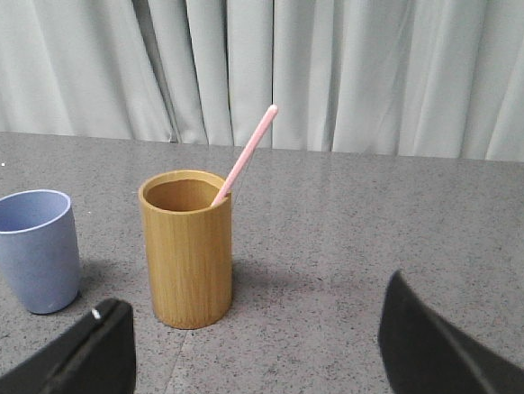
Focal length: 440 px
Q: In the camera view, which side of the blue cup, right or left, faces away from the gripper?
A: Left
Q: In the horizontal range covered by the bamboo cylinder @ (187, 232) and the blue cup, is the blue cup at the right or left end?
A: Left
